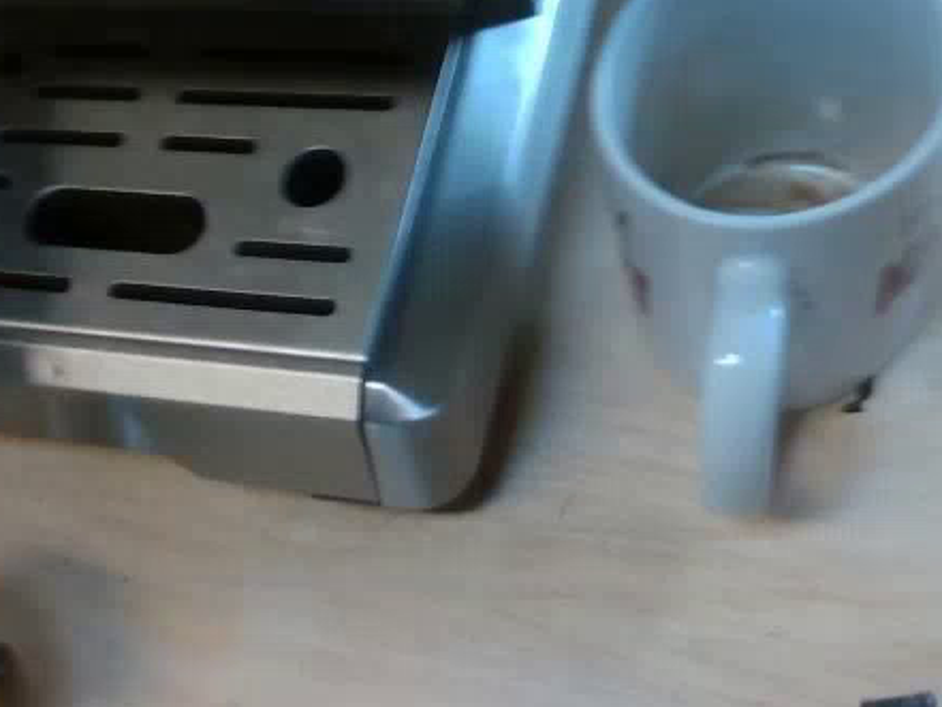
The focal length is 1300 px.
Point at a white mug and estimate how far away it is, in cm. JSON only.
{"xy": [778, 131], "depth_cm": 36.3}
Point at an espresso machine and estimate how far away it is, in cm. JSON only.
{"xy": [218, 233], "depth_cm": 35.8}
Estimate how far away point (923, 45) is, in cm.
29.9
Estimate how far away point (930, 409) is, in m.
0.358
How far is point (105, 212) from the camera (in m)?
0.377
